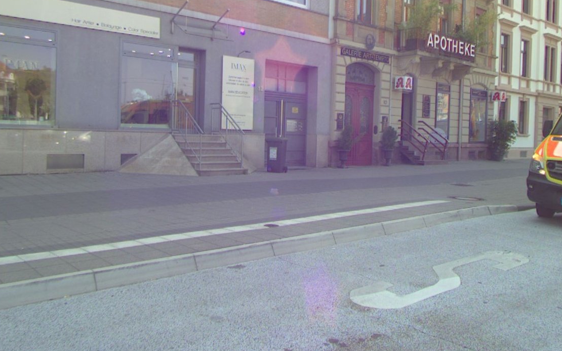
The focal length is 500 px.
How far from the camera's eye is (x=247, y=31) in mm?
15818

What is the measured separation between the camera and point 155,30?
1363 cm

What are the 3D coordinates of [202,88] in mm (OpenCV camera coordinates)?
(-2370, -2528, 15025)

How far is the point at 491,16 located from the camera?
75.9 ft

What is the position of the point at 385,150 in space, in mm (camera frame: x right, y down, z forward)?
(4247, -995, 20767)

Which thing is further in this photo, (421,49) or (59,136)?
(421,49)

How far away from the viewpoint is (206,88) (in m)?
15.0

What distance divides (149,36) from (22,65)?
237 inches

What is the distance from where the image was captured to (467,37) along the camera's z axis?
23.0m

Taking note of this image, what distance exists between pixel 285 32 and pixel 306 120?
3.34 metres

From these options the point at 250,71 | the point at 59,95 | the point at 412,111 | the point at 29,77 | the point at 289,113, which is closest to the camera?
the point at 59,95

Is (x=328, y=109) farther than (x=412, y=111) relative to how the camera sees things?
No

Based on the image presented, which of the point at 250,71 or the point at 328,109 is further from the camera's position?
the point at 328,109

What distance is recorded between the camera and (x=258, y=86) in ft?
53.5

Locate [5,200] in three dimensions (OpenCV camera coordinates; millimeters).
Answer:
(-4535, 389, 8152)

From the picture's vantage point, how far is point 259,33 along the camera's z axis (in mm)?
16170

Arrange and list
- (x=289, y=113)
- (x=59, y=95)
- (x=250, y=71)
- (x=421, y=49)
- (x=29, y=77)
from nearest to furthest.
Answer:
(x=59, y=95), (x=29, y=77), (x=250, y=71), (x=289, y=113), (x=421, y=49)

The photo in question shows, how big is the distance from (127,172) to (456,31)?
643 inches

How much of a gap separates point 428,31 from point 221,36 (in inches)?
380

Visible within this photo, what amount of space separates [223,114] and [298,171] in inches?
113

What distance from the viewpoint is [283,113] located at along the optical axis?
1786 centimetres

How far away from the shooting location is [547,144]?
8654mm

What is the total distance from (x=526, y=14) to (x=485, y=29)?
26.6 ft
